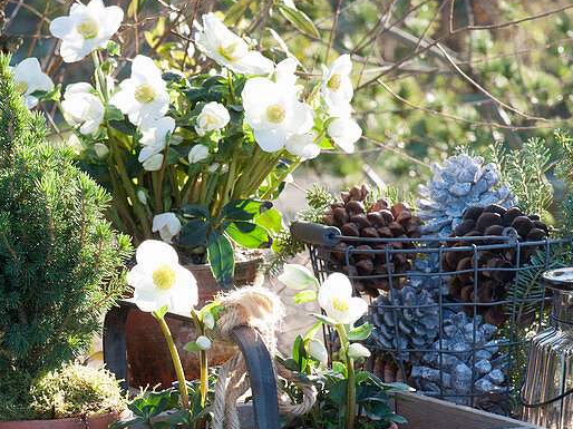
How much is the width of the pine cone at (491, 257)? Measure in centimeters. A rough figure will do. About 9 cm, judging by the image.
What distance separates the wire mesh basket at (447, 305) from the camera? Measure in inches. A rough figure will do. 54 in.
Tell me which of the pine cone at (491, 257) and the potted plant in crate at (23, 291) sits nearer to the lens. Closer: the potted plant in crate
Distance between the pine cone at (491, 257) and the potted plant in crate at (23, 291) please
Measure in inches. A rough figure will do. Straight line: 17 in.
